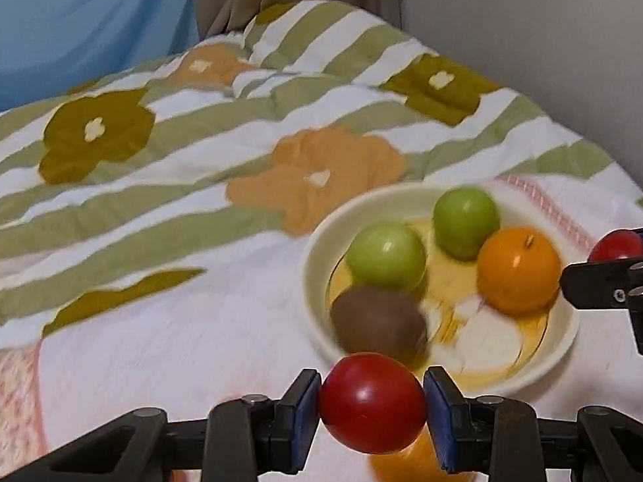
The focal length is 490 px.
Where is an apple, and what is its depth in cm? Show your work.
Location: (465, 212)
Endpoints: (440, 249), (485, 192)
Apparent size = sqrt((485 - 440)**2 + (249 - 192)**2) = 73 px
True size ~ 5.5 cm
Depth = focal length * true size / apparent size = 490 * 5.5 / 73 = 36.9 cm
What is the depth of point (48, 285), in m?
0.607
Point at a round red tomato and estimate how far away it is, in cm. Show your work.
Location: (373, 402)
Endpoints: (327, 377), (418, 432)
Apparent size = sqrt((418 - 327)**2 + (432 - 377)**2) = 106 px
True size ~ 3.1 cm
Depth = focal length * true size / apparent size = 490 * 3.1 / 106 = 14.3 cm
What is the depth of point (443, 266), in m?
0.371
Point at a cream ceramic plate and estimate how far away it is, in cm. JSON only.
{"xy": [494, 354], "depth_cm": 31.7}
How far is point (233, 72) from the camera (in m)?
1.018
